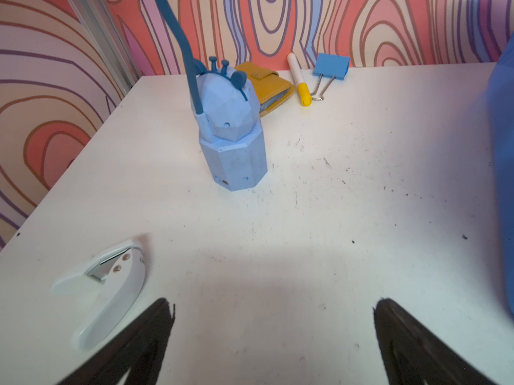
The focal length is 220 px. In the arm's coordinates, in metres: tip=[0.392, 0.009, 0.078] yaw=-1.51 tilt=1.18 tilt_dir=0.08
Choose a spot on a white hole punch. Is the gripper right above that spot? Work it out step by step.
White hole punch: at (106, 290)
Going straight down, the gripper lands at: (278, 338)
Error right in the picture: about -0.117 m
Error up in the picture: about 0.025 m
Picture right, in the arm's axes = (cos(yaw), sin(yaw)) = (cos(-1.51), sin(-1.51)) = (0.061, -0.998)
Picture up, in the arm's axes = (-sin(yaw), cos(yaw)) = (0.998, 0.061)
Move = error right * picture right + error up * picture up = -0.117 * (0.061, -0.998) + 0.025 * (0.998, 0.061) = (0.018, 0.118) m
Goal = tip + move = (0.392, 0.009) + (0.018, 0.118) = (0.410, 0.127) m
Length of the move = sqrt(0.018^2 + 0.118^2) = 0.119 m
Lined up (within 0.02 m)? 0.119 >= 0.02, so no
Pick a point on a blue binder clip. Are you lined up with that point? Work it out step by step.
Blue binder clip: at (332, 66)
Going straight down, the gripper lands at: (278, 338)
Error right in the picture: about 0.094 m
Error up in the picture: about 0.333 m
Picture right, in the arm's axes = (cos(yaw), sin(yaw)) = (cos(-1.51), sin(-1.51)) = (0.061, -0.998)
Picture up, in the arm's axes = (-sin(yaw), cos(yaw)) = (0.998, 0.061)
Move = error right * picture right + error up * picture up = 0.094 * (0.061, -0.998) + 0.333 * (0.998, 0.061) = (0.338, -0.073) m
Goal = tip + move = (0.392, 0.009) + (0.338, -0.073) = (0.730, -0.064) m
Length of the move = sqrt(0.338^2 + (-0.073)^2) = 0.346 m
Lined up (within 0.02 m)? 0.346 >= 0.02, so no
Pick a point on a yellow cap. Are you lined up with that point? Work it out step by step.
Yellow cap: at (305, 96)
Going straight down, the gripper lands at: (278, 338)
Error right in the picture: about 0.045 m
Error up in the picture: about 0.262 m
Picture right, in the arm's axes = (cos(yaw), sin(yaw)) = (cos(-1.51), sin(-1.51)) = (0.061, -0.998)
Picture up, in the arm's axes = (-sin(yaw), cos(yaw)) = (0.998, 0.061)
Move = error right * picture right + error up * picture up = 0.045 * (0.061, -0.998) + 0.262 * (0.998, 0.061) = (0.264, -0.029) m
Goal = tip + move = (0.392, 0.009) + (0.264, -0.029) = (0.656, -0.020) m
Length of the move = sqrt(0.264^2 + (-0.029)^2) = 0.266 m
Lined up (within 0.02 m)? 0.266 >= 0.02, so no
